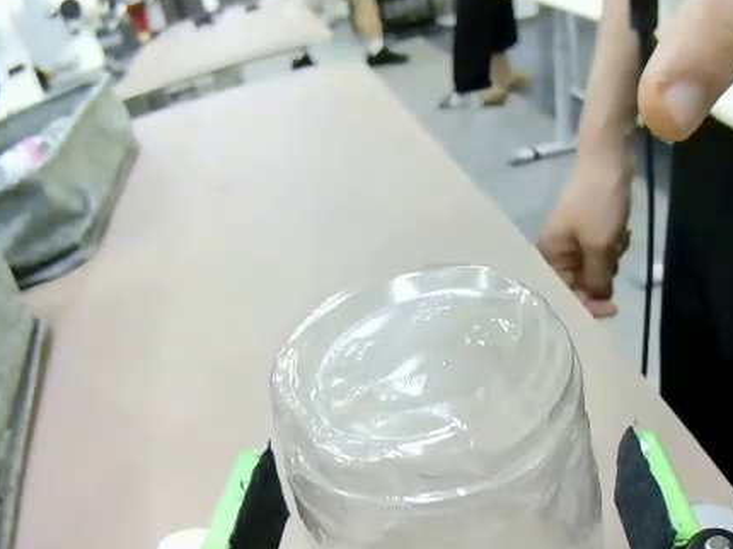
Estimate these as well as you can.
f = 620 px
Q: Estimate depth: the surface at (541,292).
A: 29.2cm
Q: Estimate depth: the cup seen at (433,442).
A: 10.6cm
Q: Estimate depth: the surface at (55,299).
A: 38.8cm
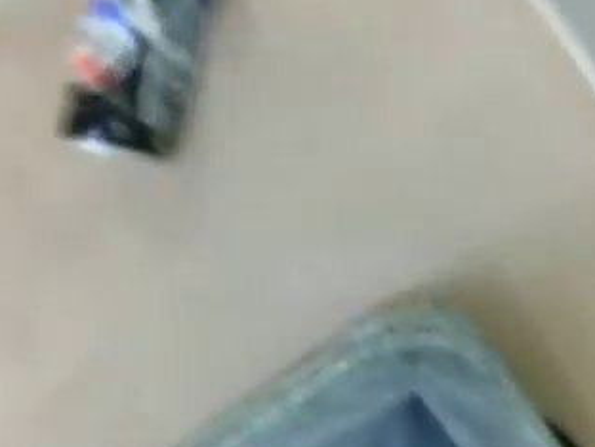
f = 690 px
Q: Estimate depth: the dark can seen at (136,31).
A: 31.1cm
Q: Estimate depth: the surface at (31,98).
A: 36.9cm
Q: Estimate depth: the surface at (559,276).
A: 30.5cm
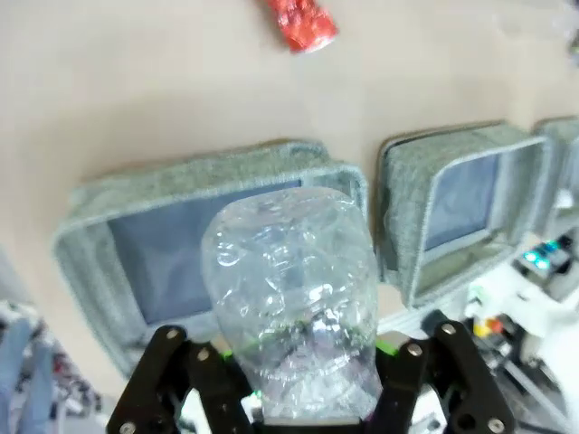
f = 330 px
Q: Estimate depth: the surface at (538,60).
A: 41.5cm
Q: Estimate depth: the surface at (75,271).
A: 25.2cm
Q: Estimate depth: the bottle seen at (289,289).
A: 11.3cm
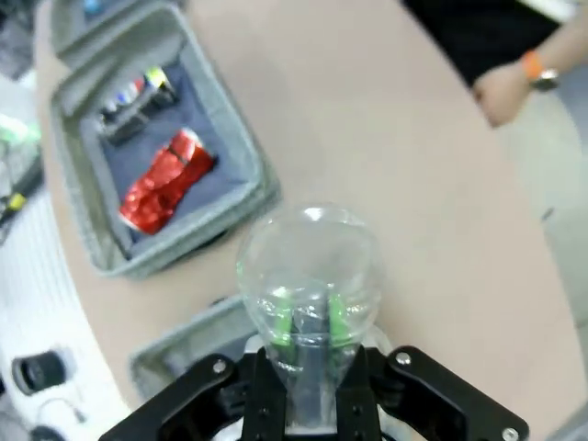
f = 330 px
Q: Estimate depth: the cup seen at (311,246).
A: 10.2cm
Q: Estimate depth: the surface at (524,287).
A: 34.1cm
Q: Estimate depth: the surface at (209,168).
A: 38.9cm
